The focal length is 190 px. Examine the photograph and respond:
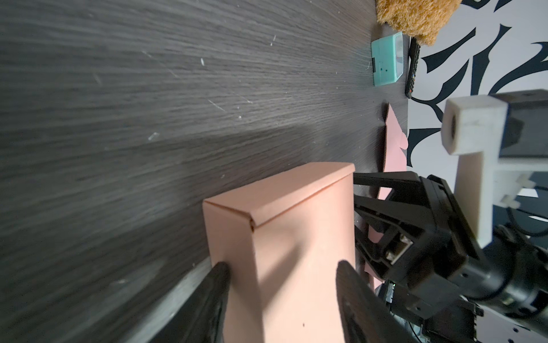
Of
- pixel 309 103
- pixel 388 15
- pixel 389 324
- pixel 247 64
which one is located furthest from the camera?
pixel 388 15

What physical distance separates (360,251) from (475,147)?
10.8 cm

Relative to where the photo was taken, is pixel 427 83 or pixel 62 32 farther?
pixel 427 83

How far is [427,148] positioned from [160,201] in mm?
699

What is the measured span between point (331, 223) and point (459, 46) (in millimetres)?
636

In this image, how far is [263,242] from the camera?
0.268ft

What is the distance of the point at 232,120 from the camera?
112 millimetres

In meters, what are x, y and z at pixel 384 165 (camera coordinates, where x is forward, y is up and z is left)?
(0.344, -0.003, -0.185)

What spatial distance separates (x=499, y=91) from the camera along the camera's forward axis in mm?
458

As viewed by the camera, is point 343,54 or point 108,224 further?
point 343,54

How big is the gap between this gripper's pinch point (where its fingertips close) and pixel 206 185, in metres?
0.057

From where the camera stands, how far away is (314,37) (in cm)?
17.0

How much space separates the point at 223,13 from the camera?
0.104 metres

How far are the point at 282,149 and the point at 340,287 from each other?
0.302 feet

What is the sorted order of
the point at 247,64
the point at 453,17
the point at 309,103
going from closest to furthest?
the point at 247,64
the point at 309,103
the point at 453,17

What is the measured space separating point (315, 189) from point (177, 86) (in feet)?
0.282

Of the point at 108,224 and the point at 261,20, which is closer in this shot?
the point at 108,224

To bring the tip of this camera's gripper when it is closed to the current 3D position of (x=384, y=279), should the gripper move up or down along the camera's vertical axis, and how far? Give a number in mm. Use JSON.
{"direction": "down", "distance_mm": 39}

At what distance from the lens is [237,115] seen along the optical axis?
0.376 ft

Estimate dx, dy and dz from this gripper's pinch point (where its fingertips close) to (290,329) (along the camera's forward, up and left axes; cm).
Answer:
(0.2, -2.7, -0.5)

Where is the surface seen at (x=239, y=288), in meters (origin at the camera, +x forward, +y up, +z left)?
(0.091, -0.055, 0.020)

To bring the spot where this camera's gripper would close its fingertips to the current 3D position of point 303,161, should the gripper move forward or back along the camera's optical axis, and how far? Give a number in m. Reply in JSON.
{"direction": "forward", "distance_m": 0.075}

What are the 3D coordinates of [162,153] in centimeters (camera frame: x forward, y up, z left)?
(8.6, 0.4, 5.3)

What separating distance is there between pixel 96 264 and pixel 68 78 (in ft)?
0.205

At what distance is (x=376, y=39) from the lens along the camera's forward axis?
0.969 feet

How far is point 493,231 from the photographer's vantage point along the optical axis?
0.476ft

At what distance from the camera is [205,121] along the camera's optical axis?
10.0 centimetres
